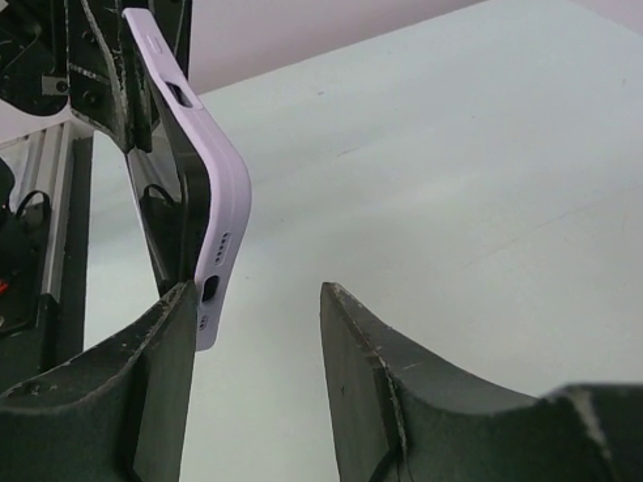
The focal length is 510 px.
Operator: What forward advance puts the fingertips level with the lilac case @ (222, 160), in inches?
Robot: 0.7 in.
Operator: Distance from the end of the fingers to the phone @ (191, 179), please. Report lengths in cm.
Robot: 3.9 cm.
